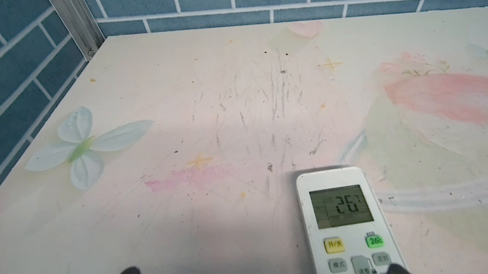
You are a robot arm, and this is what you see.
1. What's the spatial distance between the white remote control at (349, 234) and the display at (339, 205)? [m] Tell me briefly.
That's roughly 0.020 m.
2. From the image, estimate how long the display at (339, 205) really is. [m] Tell me briefly.
0.039 m.
